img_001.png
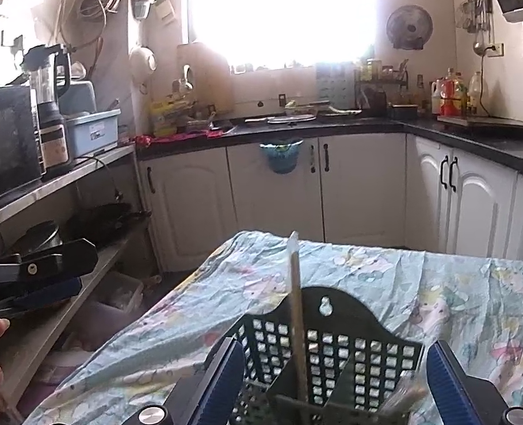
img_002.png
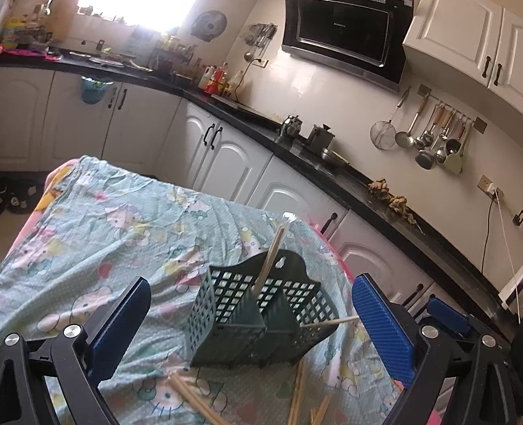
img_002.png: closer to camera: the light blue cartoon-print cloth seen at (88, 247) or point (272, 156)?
The closer one is the light blue cartoon-print cloth seen at (88, 247).
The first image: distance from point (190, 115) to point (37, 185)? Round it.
1.14 m or so.
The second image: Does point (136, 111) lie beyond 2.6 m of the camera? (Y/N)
N.
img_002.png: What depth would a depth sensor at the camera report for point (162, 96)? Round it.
About 1.29 m.
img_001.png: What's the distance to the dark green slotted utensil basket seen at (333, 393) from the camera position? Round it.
It's roughly 0.25 m from the lens.
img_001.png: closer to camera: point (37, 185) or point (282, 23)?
Point (37, 185), it seems.
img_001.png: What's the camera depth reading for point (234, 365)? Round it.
Looks like 0.10 m.
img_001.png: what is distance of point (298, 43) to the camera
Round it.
1.95 m, roughly.
